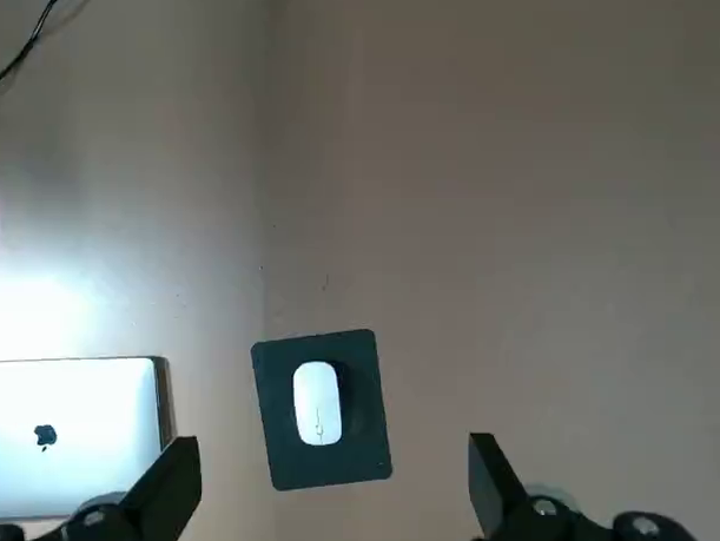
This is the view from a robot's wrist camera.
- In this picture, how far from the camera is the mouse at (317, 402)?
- 58.6 cm
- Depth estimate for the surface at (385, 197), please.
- 58.4 cm
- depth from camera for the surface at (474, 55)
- 56.7 cm
